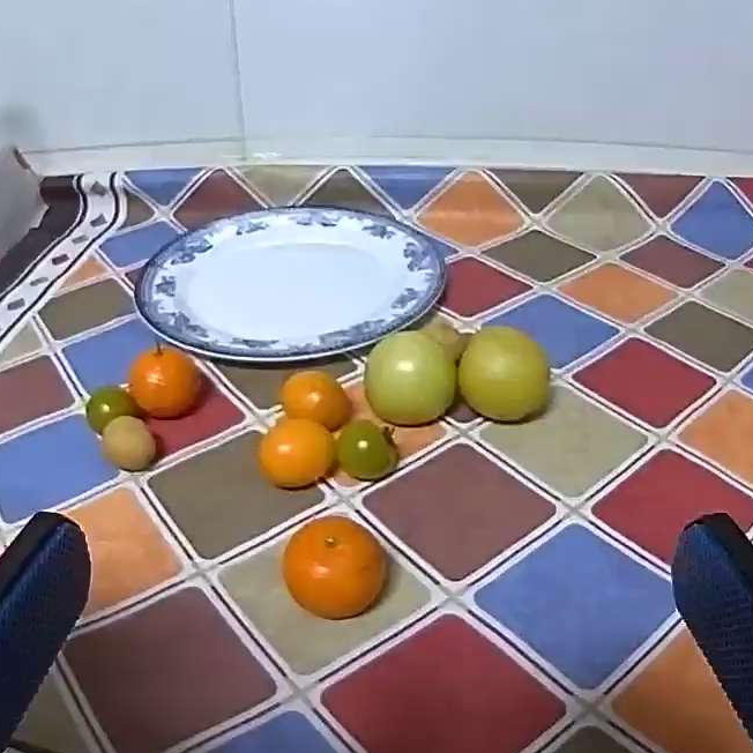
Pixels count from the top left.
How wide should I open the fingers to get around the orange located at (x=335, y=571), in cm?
Approximately 4.2 centimeters.
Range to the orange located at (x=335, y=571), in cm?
Approximately 26.1 centimeters.
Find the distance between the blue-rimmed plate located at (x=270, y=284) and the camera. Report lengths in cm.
Approximately 50.9 centimeters.
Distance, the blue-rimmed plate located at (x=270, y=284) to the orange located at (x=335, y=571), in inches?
Approximately 11.1 inches.
